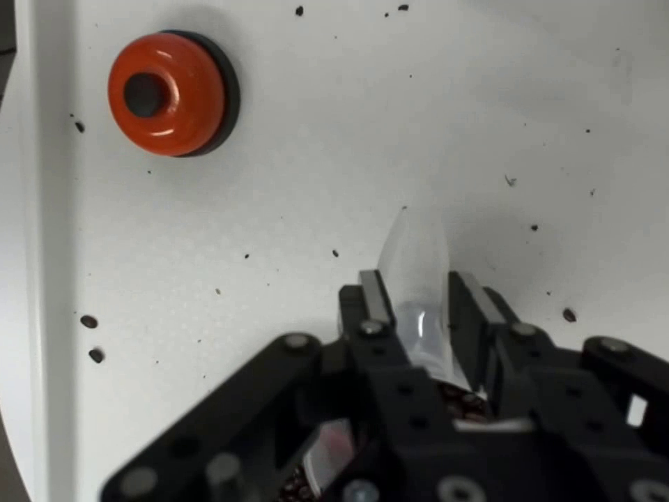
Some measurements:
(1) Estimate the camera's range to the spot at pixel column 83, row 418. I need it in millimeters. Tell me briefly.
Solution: Looking through the camera, the spot at pixel column 83, row 418 is about 384 millimeters away.
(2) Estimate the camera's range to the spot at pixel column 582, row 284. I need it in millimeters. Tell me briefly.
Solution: Looking through the camera, the spot at pixel column 582, row 284 is about 279 millimeters away.
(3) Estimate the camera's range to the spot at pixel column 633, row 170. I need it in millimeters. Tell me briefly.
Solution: Looking through the camera, the spot at pixel column 633, row 170 is about 259 millimeters away.
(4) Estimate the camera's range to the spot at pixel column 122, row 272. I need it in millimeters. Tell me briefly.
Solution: Looking through the camera, the spot at pixel column 122, row 272 is about 340 millimeters away.
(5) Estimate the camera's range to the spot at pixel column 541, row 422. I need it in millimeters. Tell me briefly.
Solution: Looking through the camera, the spot at pixel column 541, row 422 is about 100 millimeters away.
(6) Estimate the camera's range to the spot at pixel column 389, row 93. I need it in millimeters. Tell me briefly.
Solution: Looking through the camera, the spot at pixel column 389, row 93 is about 273 millimeters away.
